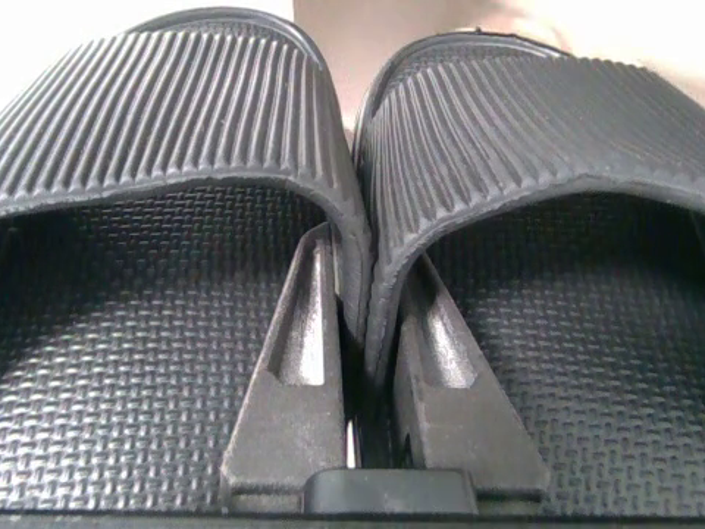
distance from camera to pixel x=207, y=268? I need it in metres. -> 0.16m.
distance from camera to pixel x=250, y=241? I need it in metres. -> 0.16m.
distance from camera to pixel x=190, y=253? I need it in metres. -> 0.16m.
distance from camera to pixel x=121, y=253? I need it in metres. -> 0.16m.
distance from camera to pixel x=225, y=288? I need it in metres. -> 0.16m.
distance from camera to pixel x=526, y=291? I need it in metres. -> 0.17m.
